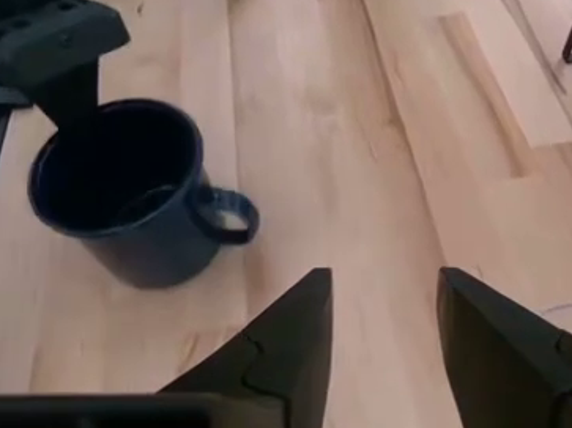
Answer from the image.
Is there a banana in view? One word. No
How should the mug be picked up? Grip it firmly by the handle or rim and keep it upright.
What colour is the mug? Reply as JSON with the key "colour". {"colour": "dark blue"}
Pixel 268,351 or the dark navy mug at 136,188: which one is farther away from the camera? The dark navy mug at 136,188, I'd say.
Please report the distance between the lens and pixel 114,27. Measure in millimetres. Pixel 114,27 sits about 244 mm away.
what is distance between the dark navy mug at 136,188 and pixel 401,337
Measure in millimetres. Approximately 215 mm.
